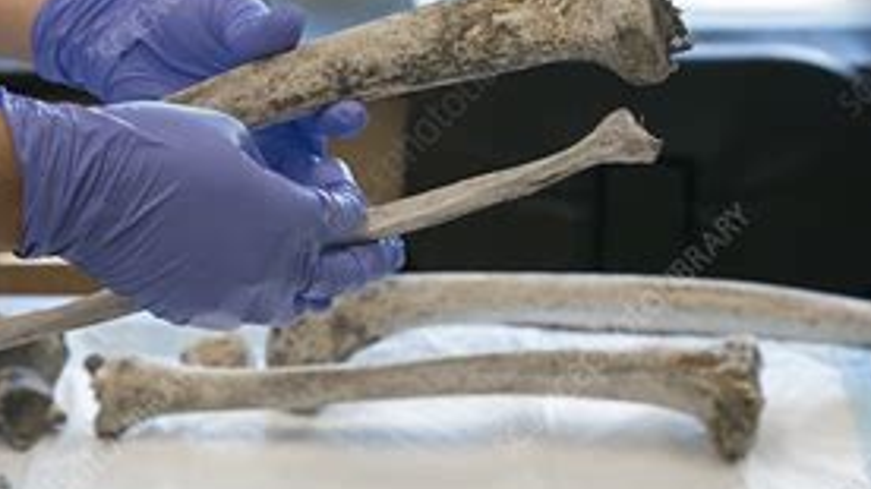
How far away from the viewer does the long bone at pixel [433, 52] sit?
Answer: 1.53 m
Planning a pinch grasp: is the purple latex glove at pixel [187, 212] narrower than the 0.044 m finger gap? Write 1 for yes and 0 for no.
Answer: 0
